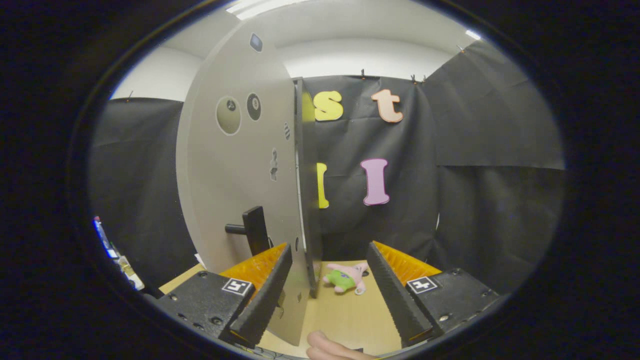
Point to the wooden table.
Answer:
(340, 315)

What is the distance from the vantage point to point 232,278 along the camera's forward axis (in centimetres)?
7.2

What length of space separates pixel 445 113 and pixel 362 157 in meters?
0.671

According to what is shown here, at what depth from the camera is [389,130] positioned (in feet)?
2.994

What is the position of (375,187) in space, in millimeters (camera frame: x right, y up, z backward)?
(311, -39, -950)

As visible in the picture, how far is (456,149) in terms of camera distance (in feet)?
2.218

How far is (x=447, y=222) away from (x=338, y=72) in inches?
55.67

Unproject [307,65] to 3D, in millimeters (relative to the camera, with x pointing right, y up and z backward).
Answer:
(-135, 1063, -942)

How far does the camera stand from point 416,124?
88.0 centimetres

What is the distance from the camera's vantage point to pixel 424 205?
0.896 metres

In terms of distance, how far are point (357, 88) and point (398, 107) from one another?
1.032 feet

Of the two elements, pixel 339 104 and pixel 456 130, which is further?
pixel 339 104

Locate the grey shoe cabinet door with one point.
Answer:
(235, 164)

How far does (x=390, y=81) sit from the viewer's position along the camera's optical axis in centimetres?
87.0

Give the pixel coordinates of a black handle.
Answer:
(255, 230)

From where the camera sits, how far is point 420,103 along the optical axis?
85.7 centimetres

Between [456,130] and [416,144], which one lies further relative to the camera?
[416,144]

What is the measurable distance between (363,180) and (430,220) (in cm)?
57.7

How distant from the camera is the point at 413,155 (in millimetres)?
898
